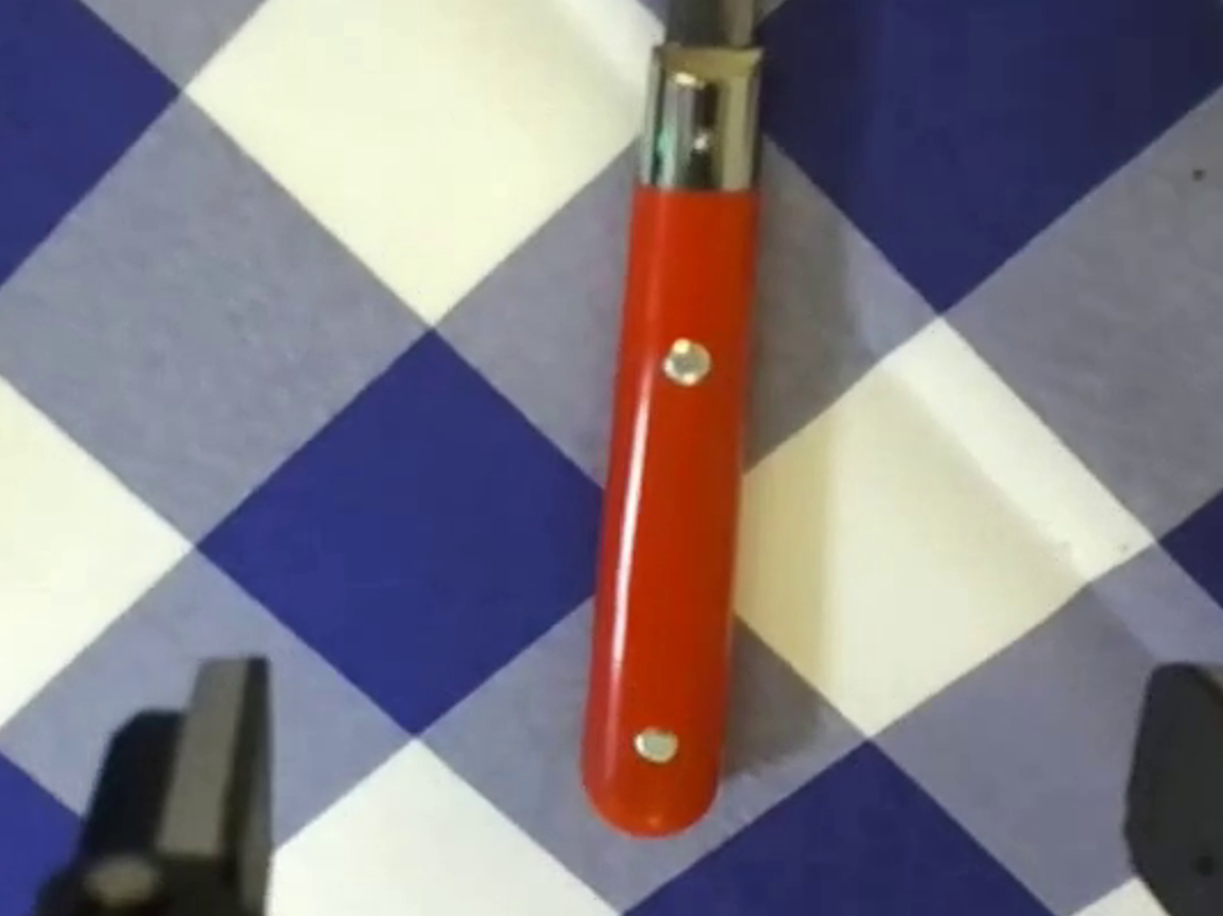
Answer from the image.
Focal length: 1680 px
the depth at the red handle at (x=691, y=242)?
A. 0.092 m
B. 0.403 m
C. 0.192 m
C. 0.192 m
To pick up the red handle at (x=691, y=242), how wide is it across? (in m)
0.016 m
